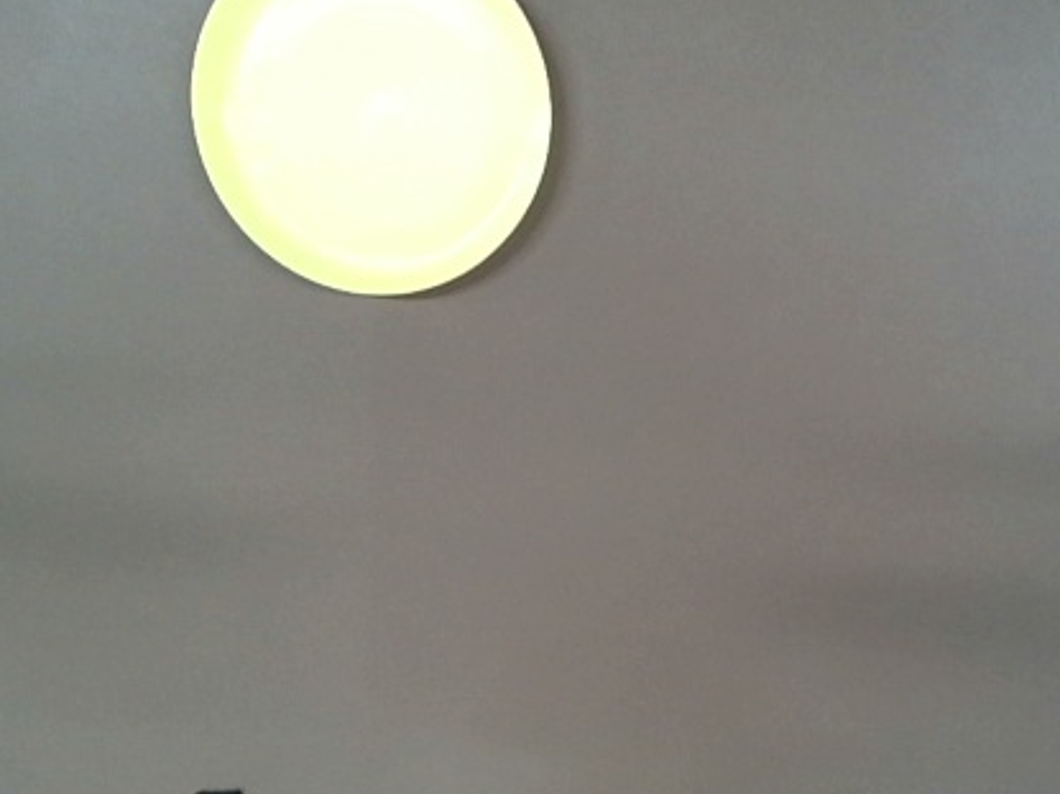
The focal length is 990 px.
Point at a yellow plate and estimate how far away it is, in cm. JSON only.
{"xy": [371, 90], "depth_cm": 51.5}
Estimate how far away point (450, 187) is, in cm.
52.5
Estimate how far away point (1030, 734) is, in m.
0.601
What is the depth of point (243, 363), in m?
0.556
